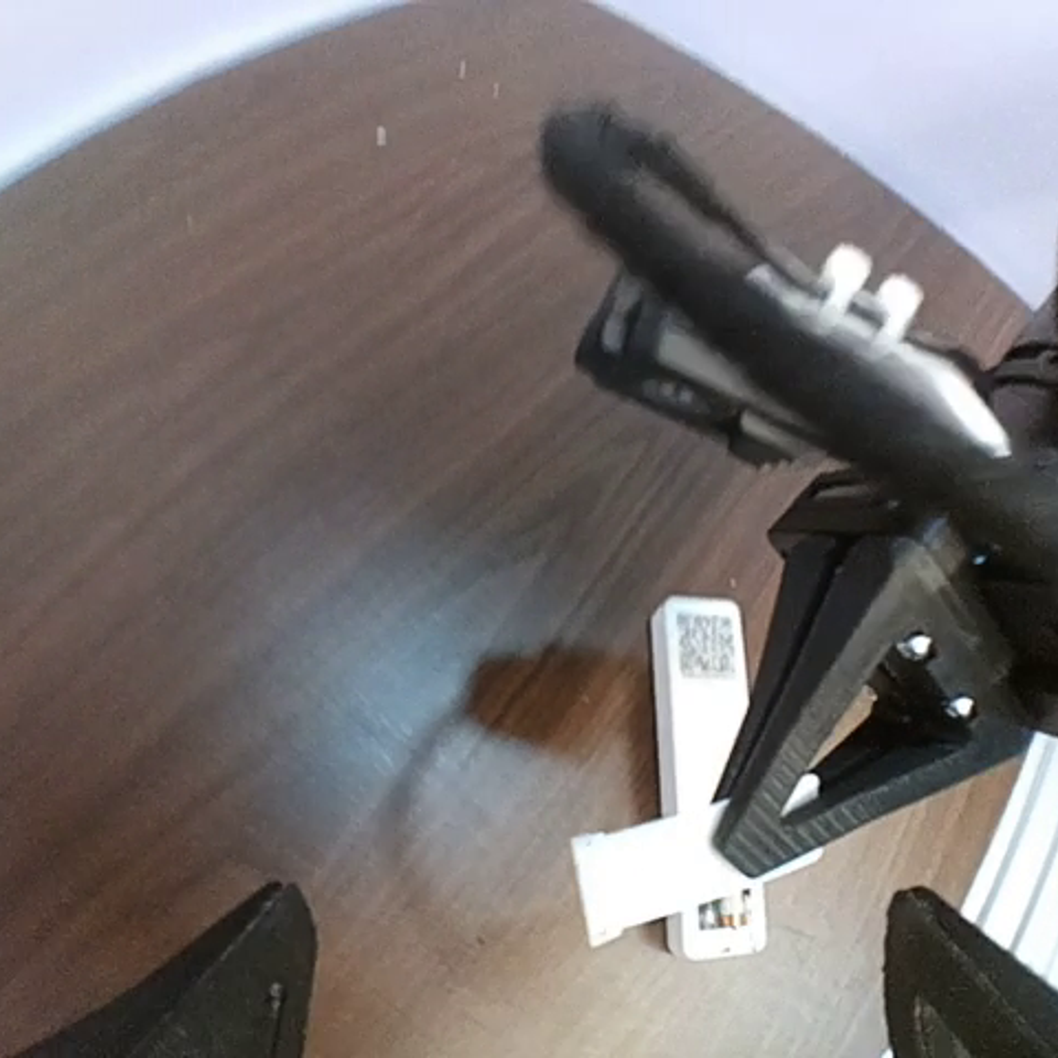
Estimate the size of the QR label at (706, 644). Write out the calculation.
Physical size ≈ 2.6 cm
Edge pixels: (706, 616), (706, 677)
Size in pixels = 677 − 616 = 61 px
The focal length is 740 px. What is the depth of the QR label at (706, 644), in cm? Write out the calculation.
Distance from the camera = focal length × physical size ÷ size in pixels = 740 × 2.6 ÷ 61 = 31.5 cm
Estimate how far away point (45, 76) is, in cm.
33.8
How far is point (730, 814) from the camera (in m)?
0.157
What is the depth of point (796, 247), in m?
0.473
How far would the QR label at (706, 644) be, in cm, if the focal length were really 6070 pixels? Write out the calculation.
Distance from the camera = focal length × physical size ÷ size in pixels = 6070 × 2.6 ÷ 61 = 258.7 cm
